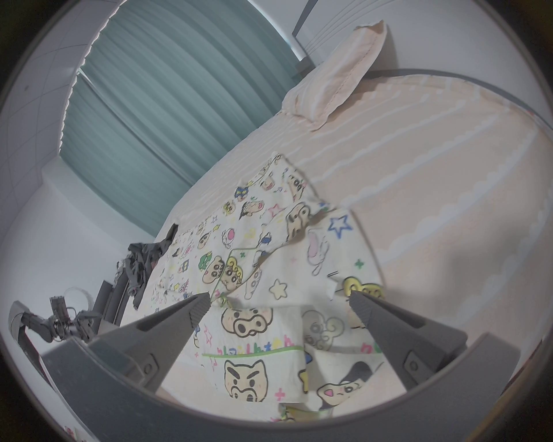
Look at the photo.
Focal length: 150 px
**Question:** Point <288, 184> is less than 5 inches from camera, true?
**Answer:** no

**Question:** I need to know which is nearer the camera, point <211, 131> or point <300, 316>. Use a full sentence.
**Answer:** Of point <211, 131> and point <300, 316>, the lower depth value goes to point <300, 316>.

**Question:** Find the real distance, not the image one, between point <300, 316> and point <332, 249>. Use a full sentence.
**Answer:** The vector from point <300, 316> to point <332, 249> has a length of 2.6 inches.

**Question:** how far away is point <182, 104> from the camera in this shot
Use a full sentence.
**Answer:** The depth of point <182, 104> is 42.3 inches.

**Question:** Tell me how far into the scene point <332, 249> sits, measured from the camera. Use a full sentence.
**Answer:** The distance between the camera and point <332, 249> comes out to 5.2 inches.

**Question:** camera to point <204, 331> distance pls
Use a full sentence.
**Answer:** Looking through the camera, point <204, 331> is about 6.4 inches away.

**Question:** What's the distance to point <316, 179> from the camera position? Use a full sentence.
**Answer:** In camera coordinates, point <316, 179> has a depth of 9.1 inches.

